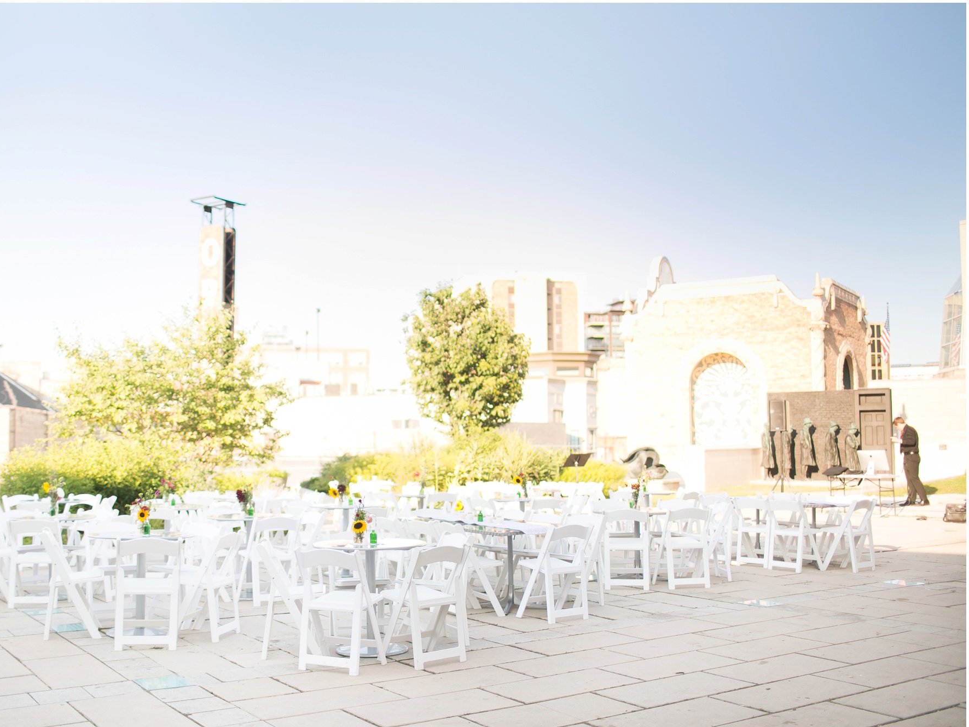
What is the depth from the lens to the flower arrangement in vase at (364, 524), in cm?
569.5
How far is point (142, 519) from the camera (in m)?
6.92
